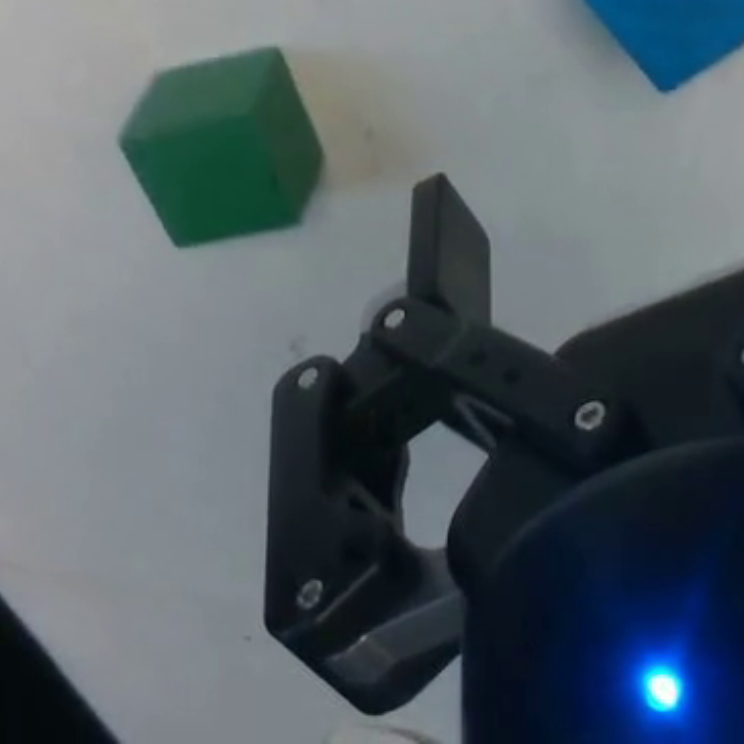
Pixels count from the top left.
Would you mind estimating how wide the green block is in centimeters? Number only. 7
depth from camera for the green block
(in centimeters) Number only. 42
